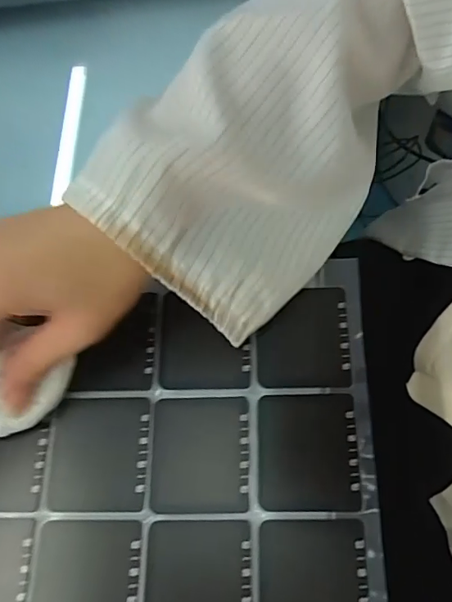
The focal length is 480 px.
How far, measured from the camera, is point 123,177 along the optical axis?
21.2 centimetres

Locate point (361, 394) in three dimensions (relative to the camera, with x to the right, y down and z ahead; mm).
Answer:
(70, 49, 245)

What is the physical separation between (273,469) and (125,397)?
86mm

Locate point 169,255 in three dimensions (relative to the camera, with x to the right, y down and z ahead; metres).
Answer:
(-0.025, -0.020, 0.222)

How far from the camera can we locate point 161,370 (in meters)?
0.263

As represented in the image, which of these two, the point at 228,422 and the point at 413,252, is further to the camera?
the point at 413,252

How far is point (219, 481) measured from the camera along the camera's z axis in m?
0.239

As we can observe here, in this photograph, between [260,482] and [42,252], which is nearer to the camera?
[42,252]

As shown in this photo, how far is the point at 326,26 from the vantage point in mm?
224

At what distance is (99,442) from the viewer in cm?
25.4

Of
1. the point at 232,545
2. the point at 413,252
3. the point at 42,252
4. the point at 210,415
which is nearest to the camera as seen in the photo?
the point at 42,252

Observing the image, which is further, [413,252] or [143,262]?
[413,252]

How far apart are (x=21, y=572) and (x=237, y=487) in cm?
10.8

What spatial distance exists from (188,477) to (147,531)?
0.101 ft

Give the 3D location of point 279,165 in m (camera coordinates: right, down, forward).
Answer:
(0.027, -0.066, 0.234)

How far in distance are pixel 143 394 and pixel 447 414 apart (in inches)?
7.97

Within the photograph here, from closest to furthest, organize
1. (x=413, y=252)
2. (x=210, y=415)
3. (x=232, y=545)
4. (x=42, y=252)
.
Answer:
(x=42, y=252) < (x=232, y=545) < (x=210, y=415) < (x=413, y=252)

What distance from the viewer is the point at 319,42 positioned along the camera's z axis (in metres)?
0.226

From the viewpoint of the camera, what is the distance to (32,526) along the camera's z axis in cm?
24.3

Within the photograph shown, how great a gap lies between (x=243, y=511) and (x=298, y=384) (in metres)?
0.068

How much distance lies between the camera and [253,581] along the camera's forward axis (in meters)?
0.222

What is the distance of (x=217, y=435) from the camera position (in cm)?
24.7

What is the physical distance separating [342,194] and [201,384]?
13.0 centimetres
